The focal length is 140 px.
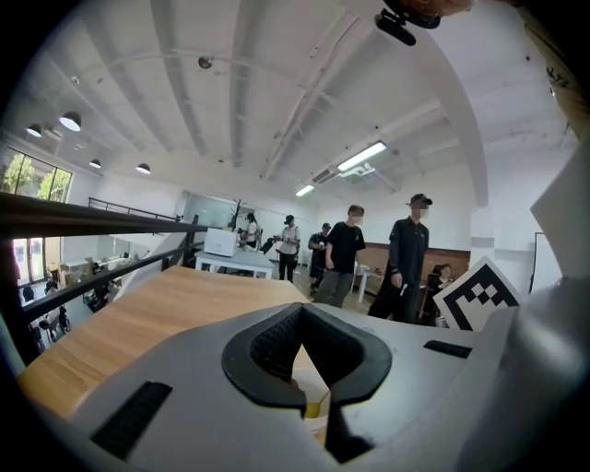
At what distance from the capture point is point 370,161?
2.835m

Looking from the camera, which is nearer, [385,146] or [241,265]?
[241,265]

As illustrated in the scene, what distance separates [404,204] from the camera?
9.127 feet

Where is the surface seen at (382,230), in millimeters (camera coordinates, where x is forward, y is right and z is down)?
(3284, 2161, -108)

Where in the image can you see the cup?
(311, 381)

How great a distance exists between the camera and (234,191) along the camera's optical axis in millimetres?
5215

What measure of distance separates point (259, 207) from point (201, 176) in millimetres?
2697

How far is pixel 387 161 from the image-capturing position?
2621 millimetres

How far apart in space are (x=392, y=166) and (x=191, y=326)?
3939 millimetres

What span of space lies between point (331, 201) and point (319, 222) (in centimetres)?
111.4

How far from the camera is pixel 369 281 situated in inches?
133.78

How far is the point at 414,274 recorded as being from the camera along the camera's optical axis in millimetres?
1123

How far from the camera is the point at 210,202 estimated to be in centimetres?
524.7

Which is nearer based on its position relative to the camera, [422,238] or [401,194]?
[422,238]

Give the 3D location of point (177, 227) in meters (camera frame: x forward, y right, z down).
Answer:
(0.841, -0.894, -0.058)

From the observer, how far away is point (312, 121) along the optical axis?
2.348 metres

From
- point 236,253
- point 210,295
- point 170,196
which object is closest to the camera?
point 210,295

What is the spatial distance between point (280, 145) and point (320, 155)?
1.080m
